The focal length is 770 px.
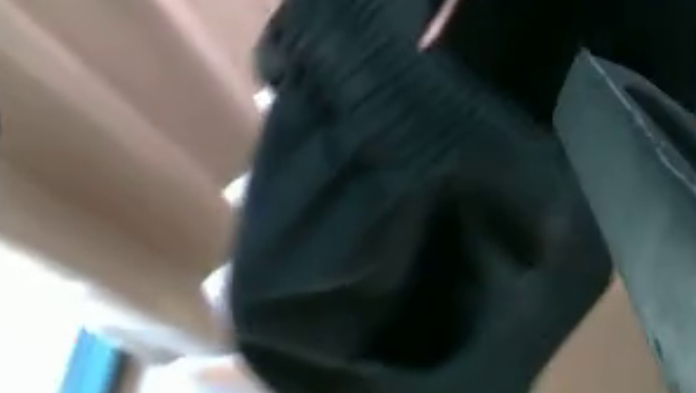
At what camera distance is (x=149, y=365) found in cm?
134.1

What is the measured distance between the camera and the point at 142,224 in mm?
1083

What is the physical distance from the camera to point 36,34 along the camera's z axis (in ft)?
2.693

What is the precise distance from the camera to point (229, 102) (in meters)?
1.218

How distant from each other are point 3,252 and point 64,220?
0.143m

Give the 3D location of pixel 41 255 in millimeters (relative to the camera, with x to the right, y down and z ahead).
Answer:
(-339, 66, 819)

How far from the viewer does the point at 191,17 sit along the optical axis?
1.134 metres

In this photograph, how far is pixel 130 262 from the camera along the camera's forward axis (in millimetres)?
1044

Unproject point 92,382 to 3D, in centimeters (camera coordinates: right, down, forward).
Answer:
(-43.2, 31.5, 128.4)

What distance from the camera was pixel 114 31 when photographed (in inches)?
37.48

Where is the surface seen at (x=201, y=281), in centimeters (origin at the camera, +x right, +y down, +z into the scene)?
(-25.0, 14.1, 129.1)

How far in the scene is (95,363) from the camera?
129.9 cm

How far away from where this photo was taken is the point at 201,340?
3.892 ft

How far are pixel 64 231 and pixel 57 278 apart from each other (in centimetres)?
6.6
